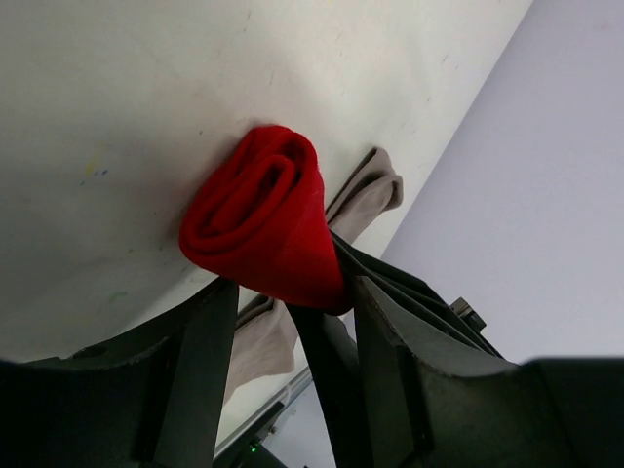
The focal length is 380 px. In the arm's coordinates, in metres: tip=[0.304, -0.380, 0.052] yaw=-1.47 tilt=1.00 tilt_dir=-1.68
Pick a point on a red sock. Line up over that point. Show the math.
Red sock: pixel (255, 216)
Where the gripper would land: (222, 235)
Offset right in the image ≈ -0.002 m
Offset up in the image ≈ 0.038 m
Image right, in the arm's axes = (cos(yaw), sin(yaw)) = (cos(-1.47), sin(-1.47)) = (0.101, -0.995)
Image up, in the arm's axes = (-sin(yaw), cos(yaw)) = (0.995, 0.101)
Move = offset right × image right + offset up × image up = -0.002 × (0.101, -0.995) + 0.038 × (0.995, 0.101) = (0.038, 0.006) m
Target = tip + move = (0.304, -0.380) + (0.038, 0.006) = (0.342, -0.374) m
Distance to move = √(0.038² + 0.006²) = 0.038 m
Lined up before moving (within 0.02 m)? 0.038 ≥ 0.02, so no
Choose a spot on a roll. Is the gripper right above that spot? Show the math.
Roll: pixel (369, 191)
Where the gripper would land: (222, 235)
Offset right in the image ≈ 0.105 m
Offset up in the image ≈ -0.073 m (measured parallel to the ground, though from here the point appears above the landing spot)
Image right, in the arm's axes = (cos(yaw), sin(yaw)) = (cos(-1.47), sin(-1.47)) = (0.101, -0.995)
Image up, in the arm's axes = (-sin(yaw), cos(yaw)) = (0.995, 0.101)
Move = offset right × image right + offset up × image up = 0.105 × (0.101, -0.995) + (-0.073) × (0.995, 0.101) = (-0.062, -0.112) m
Target = tip + move = (0.304, -0.380) + (-0.062, -0.112) = (0.242, -0.492) m
Distance to move = √((-0.062)² + (-0.112)²) = 0.128 m
Lined up (within 0.02 m)? 0.128 ≥ 0.02, so no
